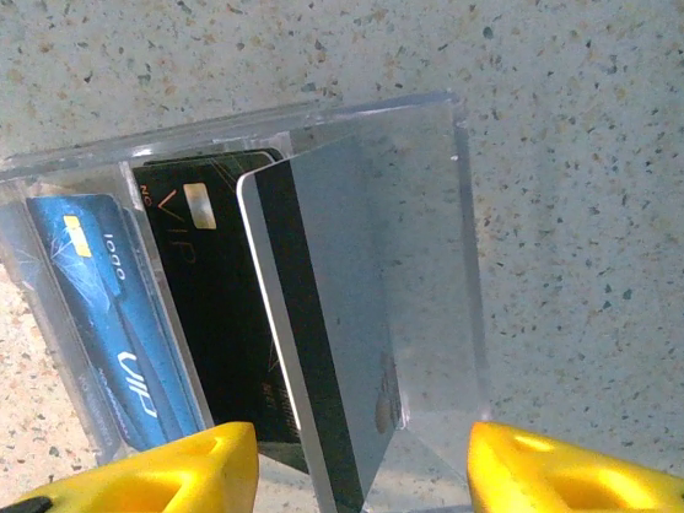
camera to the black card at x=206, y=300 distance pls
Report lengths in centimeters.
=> 12.3
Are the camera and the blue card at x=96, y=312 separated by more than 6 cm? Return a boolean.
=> True
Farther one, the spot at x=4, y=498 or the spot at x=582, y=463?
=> spot at x=4, y=498
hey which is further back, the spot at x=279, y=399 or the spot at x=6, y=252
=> spot at x=6, y=252
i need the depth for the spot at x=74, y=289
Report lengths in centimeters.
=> 13.9
